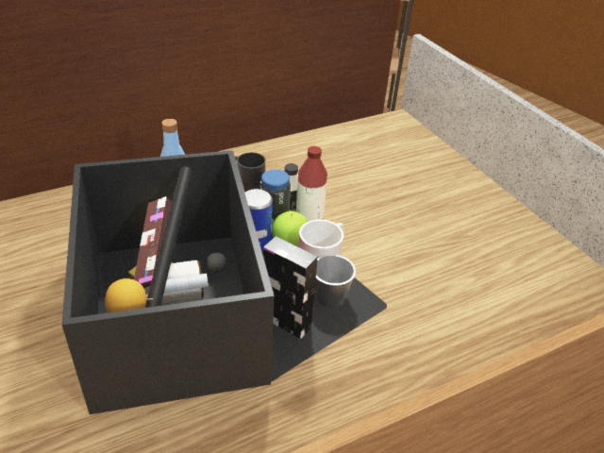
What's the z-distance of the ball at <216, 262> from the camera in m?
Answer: 1.20
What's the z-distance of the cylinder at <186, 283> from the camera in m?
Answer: 1.02
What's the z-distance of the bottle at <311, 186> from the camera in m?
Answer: 1.28
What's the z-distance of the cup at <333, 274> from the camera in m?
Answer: 1.20
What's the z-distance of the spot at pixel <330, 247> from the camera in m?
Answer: 1.17
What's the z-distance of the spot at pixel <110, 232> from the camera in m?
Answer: 1.23
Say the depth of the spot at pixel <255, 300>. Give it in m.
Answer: 0.89
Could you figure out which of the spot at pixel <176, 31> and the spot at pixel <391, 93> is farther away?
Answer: spot at pixel <391, 93>
